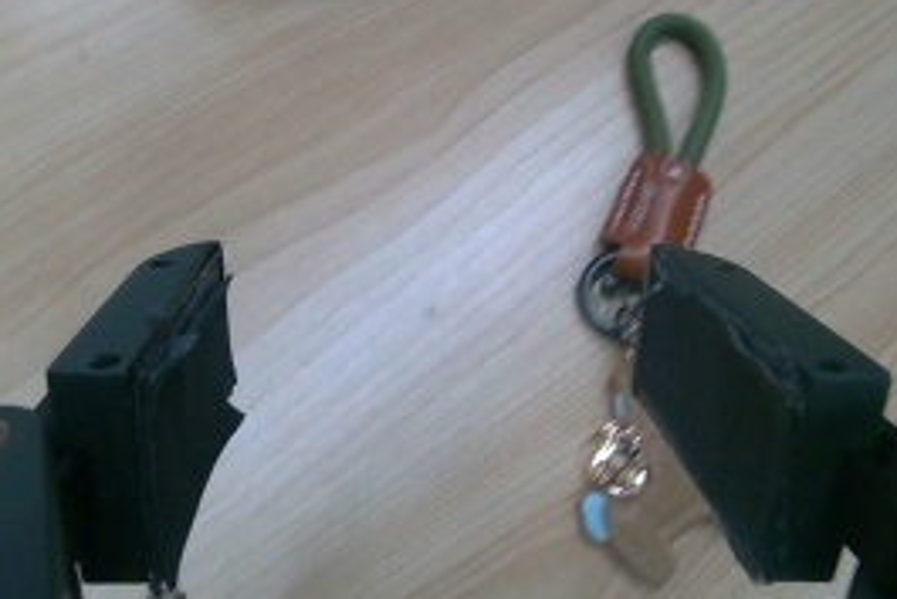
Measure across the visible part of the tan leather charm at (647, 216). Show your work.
Physical size ≈ 2.5 cm
Edge pixels: (613, 203), (695, 235)
Size in pixels = √((695 − 613)² + (235 − 203)²) = 88 px
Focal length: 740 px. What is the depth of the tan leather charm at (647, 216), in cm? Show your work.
Distance = focal length × physical size ÷ size in pixels = 740 × 2.5 ÷ 88 = 21.0 cm
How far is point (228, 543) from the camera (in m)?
0.182
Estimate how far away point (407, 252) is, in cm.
21.5
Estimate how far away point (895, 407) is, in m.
0.206
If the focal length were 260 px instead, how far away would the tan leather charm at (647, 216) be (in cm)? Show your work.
Distance = focal length × physical size ÷ size in pixels = 260 × 2.5 ÷ 88 = 7.4 cm
